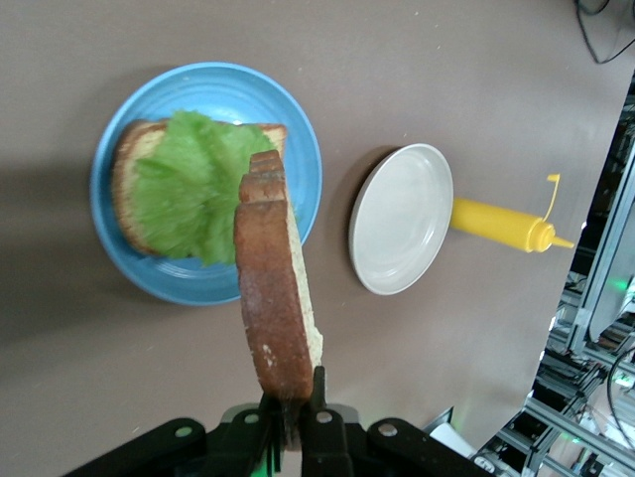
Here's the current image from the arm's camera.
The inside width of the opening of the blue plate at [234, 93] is 19.1 centimetres.
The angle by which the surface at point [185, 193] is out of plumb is 72°.
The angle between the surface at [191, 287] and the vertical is 54°.
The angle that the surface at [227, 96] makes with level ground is 18°.
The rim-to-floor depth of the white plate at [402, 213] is 2.0 centimetres.
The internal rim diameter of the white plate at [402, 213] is 19.0 centimetres.
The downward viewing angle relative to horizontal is 45°.
